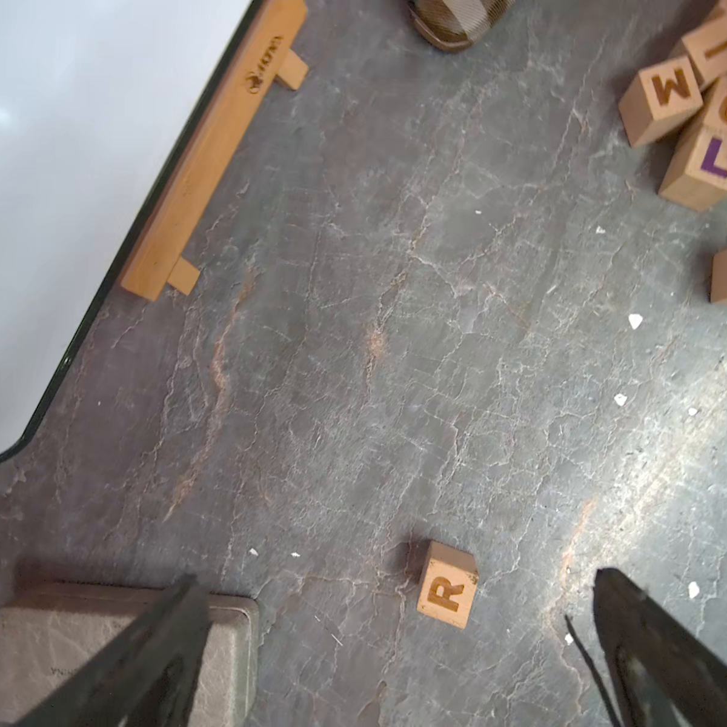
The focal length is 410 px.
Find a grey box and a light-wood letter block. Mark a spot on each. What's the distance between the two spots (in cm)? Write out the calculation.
Grey box: pixel (55, 627), depth ~ 25.3 cm
Light-wood letter block: pixel (451, 566), depth ~ 23.9 cm
Difference across the image ~ 24.8 cm
Depth difference = 25.3 - 23.9 = 1.4 cm
Straight-line distance = sqrt(difference across the image**2 + depth difference**2) = sqrt(24.8**2 + 1.4**2) = 24.8 cm
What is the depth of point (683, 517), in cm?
25.7
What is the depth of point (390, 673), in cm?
26.7
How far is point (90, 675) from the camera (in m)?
0.07
